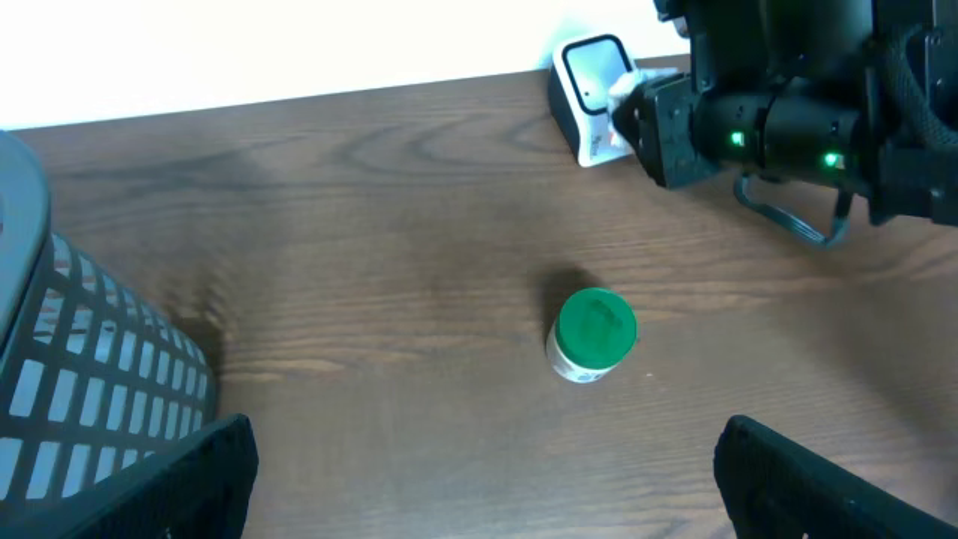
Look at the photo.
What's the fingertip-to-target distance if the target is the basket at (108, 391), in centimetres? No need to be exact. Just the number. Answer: 30
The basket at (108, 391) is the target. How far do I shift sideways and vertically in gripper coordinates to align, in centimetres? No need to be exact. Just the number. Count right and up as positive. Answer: (-22, -12)
